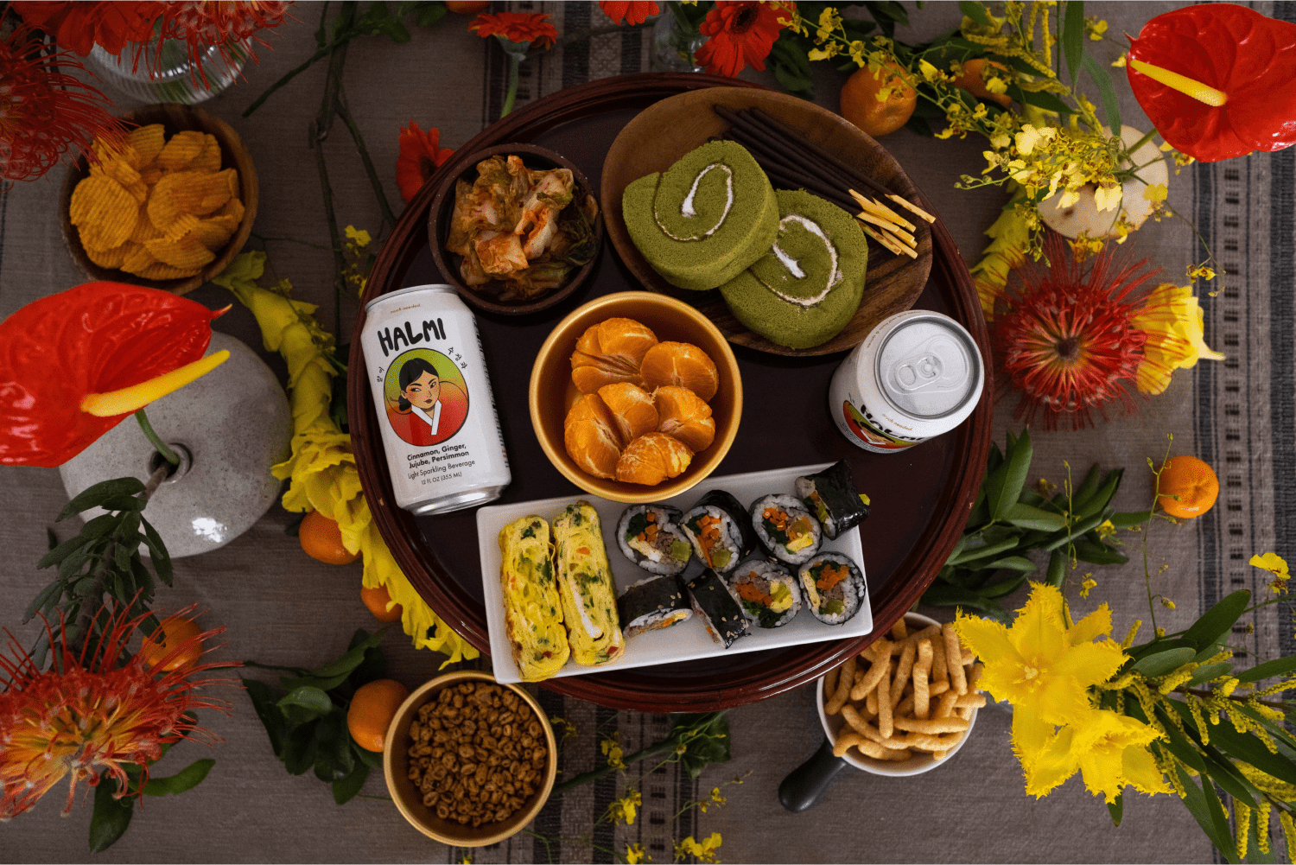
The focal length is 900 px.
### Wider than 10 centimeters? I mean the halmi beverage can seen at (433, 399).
no

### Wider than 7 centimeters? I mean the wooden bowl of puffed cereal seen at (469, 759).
yes

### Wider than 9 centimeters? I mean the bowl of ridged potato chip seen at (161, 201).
yes

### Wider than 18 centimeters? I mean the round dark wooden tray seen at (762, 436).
yes

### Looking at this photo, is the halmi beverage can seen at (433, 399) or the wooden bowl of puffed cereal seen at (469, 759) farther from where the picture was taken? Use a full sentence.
Comparing the wooden bowl of puffed cereal seen at (469, 759) and the halmi beverage can seen at (433, 399), the more distant object is the wooden bowl of puffed cereal.

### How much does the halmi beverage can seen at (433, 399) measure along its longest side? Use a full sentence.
Lengthwise, the halmi beverage can seen at (433, 399) comes in at around 11.9 centimeters.

